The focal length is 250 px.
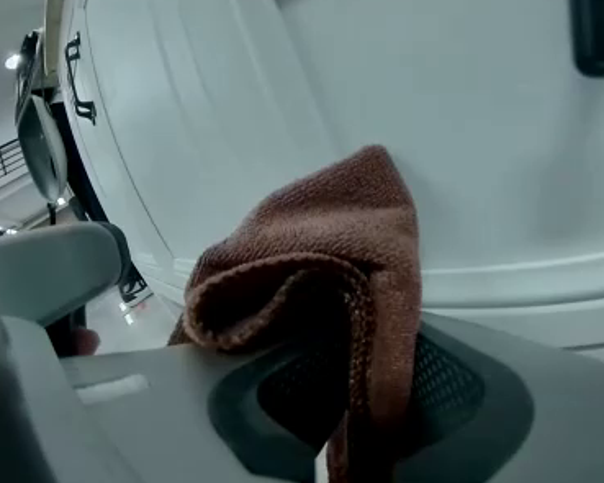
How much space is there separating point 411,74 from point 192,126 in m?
0.126

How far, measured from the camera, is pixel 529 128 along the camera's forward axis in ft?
0.144

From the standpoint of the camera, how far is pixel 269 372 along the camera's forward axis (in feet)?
0.266

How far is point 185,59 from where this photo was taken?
0.357 feet

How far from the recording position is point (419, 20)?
0.045m

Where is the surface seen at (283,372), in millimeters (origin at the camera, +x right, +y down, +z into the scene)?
(-8, 44, 84)

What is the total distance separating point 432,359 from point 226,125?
13.2cm

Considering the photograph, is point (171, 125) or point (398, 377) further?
point (171, 125)

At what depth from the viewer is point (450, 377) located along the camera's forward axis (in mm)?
68

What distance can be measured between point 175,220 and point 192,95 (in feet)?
0.465

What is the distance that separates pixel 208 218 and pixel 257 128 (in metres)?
0.103

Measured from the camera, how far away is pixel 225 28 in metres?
0.081

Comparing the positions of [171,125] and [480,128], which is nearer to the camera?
[480,128]

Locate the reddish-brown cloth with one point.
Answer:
(328, 256)

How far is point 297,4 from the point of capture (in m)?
0.063

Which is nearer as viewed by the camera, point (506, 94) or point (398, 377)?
point (506, 94)

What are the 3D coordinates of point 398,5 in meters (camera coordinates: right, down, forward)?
(0.022, -0.065, 0.045)

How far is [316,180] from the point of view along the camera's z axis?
0.093 meters
